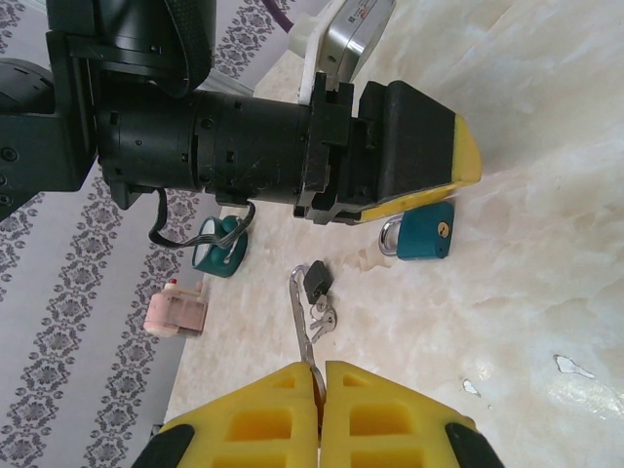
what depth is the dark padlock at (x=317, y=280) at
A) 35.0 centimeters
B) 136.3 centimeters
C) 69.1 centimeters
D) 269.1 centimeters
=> A
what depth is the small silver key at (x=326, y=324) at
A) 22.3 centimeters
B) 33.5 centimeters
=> B
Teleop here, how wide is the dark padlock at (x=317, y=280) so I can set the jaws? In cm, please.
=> 3.0 centimeters
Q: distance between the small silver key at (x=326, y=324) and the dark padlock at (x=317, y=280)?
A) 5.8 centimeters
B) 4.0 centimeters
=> B
